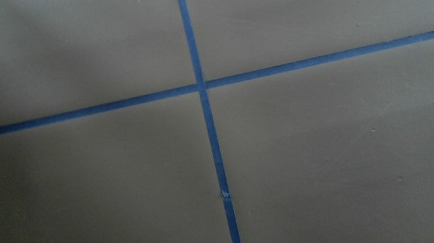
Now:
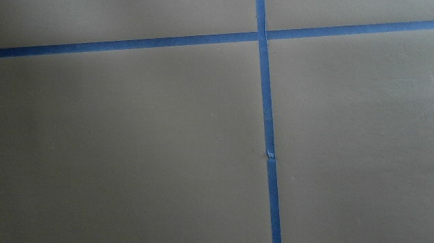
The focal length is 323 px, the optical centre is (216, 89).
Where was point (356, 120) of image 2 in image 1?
[299, 150]
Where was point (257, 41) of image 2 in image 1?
[197, 92]
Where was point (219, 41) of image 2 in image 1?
[163, 97]
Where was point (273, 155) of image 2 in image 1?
[228, 194]
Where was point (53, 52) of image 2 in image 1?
[15, 131]
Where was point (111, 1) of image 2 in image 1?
[62, 77]
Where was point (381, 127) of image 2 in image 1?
[323, 153]
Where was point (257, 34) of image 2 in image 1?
[196, 86]
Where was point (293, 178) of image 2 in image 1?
[250, 213]
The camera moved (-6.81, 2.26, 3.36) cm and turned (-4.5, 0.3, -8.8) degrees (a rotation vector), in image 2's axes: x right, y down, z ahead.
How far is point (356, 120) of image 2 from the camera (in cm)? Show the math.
Same point in image 1: (299, 150)
Lens distortion: small
Corrected for the turn = (299, 150) rotated by (4.5, -0.3, 8.8) degrees = (288, 136)
Disparity in x = 288 - 356 = -68 px
Pixels from centre = 288 - 216 = 72 px
Depth = (focal length * move right - pixels from centre * move ahead) / disparity = (323 * (-6.81) - 72 * 3.36) / (-68) = (-2199.63 - 241.92) / (-68) = -2441.55 / (-68) = 35.9 cm
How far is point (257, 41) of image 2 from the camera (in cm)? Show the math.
Same point in image 1: (197, 92)
Lens distortion: small
Corrected for the turn = (197, 92) rotated by (4.5, -0.3, 8.8) degrees = (197, 64)
Disparity in x = 197 - 257 = -60 px
Pixels from centre = 197 - 216 = -19 px
Depth = (focal length * move right - pixels from centre * move ahead) / disparity = (323 * (-6.81) - (-19) * 3.36) / (-60) = (-2199.63 - (-63.84)) / (-60) = -2135.79 / (-60) = 35.6 cm
